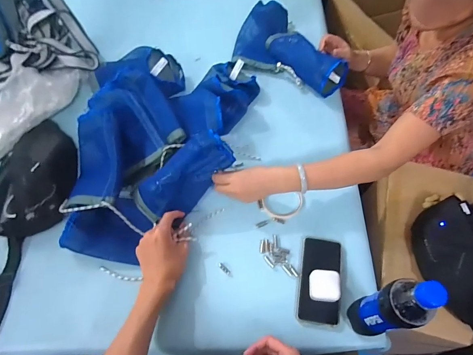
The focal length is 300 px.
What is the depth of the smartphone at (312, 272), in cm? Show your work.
Edges: (323, 239), (316, 324)
Actual size across the view ≈ 16.3 cm
Size in the image = √((323 − 316)² + (324 − 239)²) = 85 px
Distance from the camera = focal length × actual size ÷ size in the image = 300 × 16.3 ÷ 85 = 57.5 cm
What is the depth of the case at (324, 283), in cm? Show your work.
Edges: (325, 269), (325, 302)
Actual size across the view ≈ 6.0 cm
Size in the image = 302 − 269 = 33 px
Distance from the camera = focal length × actual size ÷ size in the image = 300 × 6.0 ÷ 33 = 54.5 cm
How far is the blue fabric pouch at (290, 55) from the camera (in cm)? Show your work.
Edges: (241, 26), (348, 71)
Actual size across the view ≈ 31.2 cm
Size in the image = √((348 − 241)² + (71 − 26)²) = 116 px
Distance from the camera = focal length × actual size ÷ size in the image = 300 × 31.2 ÷ 116 = 80.7 cm
